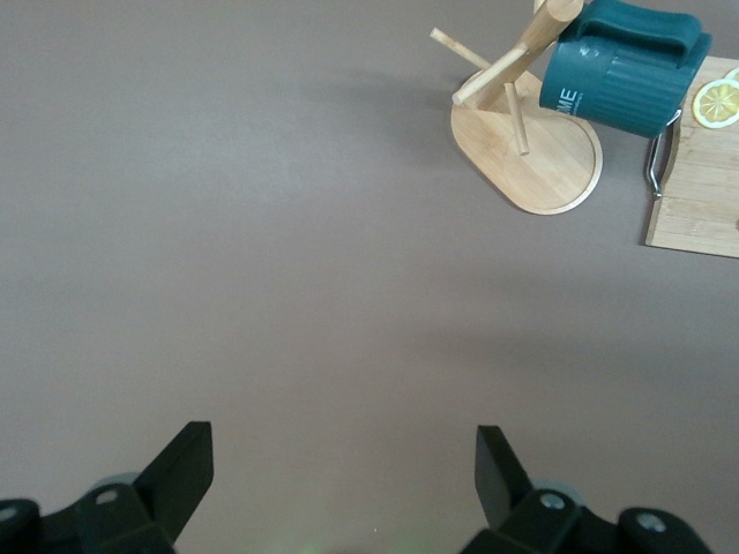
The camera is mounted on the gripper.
hand-cam up/down offset from the tool axis to the handle at (x=632, y=23) ... Up: 0.224 m.
TCP advance needed to reach the handle at (x=632, y=23) ... 0.155 m.
gripper lateral delta to the handle at (x=632, y=23) ... Right: 0.185 m.
